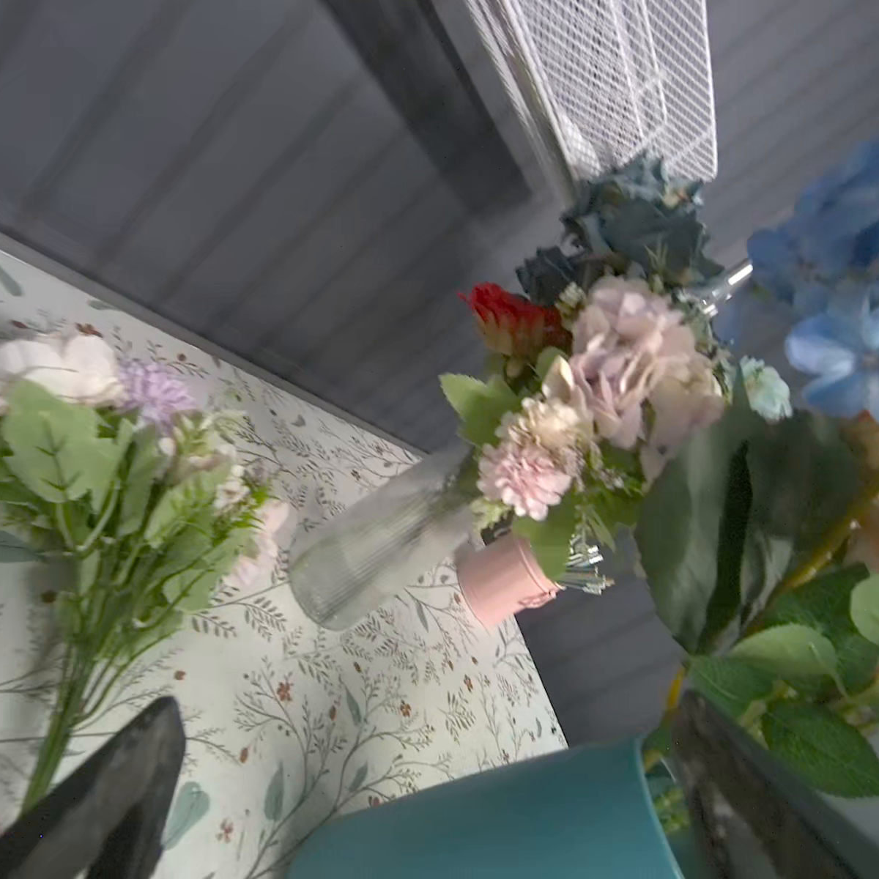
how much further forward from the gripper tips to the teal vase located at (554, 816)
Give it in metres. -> ~0.061 m
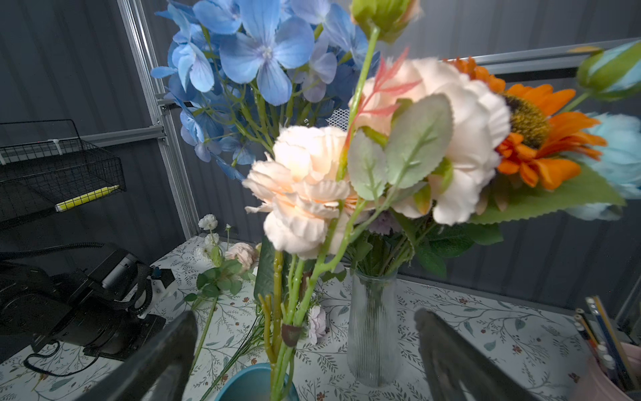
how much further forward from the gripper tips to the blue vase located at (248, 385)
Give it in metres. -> ~0.043 m
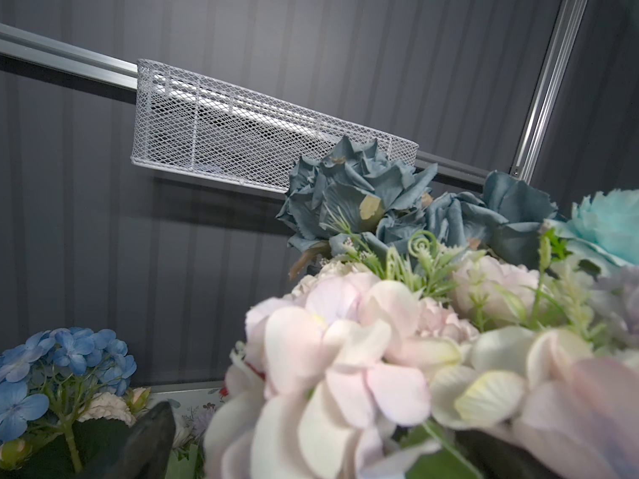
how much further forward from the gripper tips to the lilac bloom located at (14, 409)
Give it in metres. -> ~0.120 m
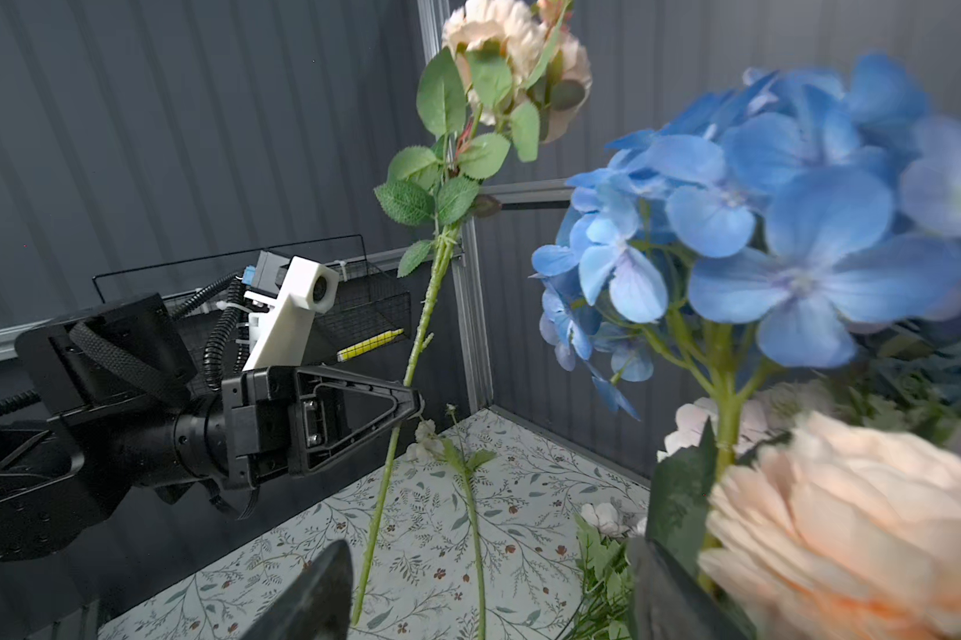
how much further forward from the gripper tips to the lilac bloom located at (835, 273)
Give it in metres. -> ~0.029 m
